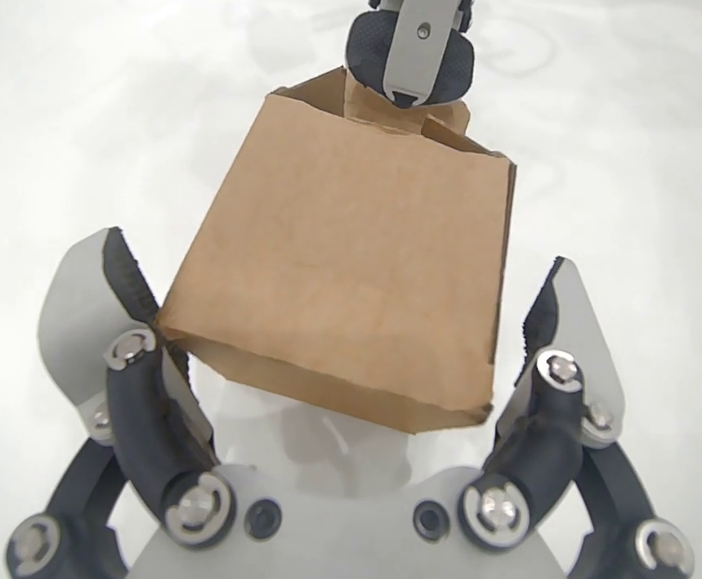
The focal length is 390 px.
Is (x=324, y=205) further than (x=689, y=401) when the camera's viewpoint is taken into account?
No

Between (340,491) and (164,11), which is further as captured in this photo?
(164,11)

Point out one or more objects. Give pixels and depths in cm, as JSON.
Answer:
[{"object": "carton", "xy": [342, 262], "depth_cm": 10.1}]

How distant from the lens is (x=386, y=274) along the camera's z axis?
101mm

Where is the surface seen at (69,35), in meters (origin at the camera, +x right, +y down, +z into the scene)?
(-0.184, -0.163, 0.228)

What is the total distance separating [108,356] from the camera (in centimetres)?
7.8

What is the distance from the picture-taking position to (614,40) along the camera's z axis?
0.272 m

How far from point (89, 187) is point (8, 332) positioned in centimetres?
7.6

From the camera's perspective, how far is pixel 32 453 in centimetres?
14.8

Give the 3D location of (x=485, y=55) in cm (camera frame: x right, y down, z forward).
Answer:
(9.3, -16.1, 25.1)

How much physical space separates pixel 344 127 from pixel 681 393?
194 millimetres

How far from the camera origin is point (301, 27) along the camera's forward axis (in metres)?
0.245

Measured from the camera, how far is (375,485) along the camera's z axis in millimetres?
155

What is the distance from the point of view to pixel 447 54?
0.512ft

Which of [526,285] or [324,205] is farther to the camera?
[526,285]

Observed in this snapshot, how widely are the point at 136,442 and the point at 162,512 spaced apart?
1.3 cm

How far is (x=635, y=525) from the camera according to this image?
6.9 cm

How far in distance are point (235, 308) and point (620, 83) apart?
310 mm
